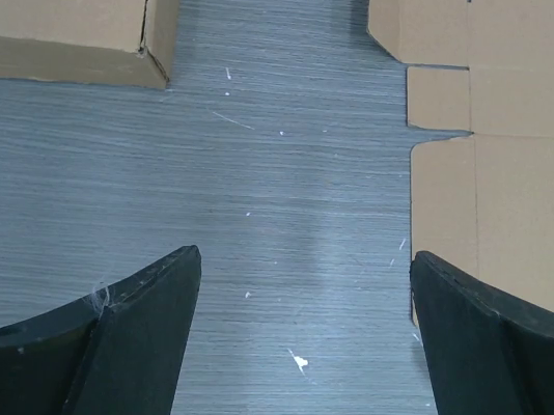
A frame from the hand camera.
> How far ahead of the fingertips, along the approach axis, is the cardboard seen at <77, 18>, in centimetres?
18.6 cm.
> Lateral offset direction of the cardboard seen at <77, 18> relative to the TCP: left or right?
left
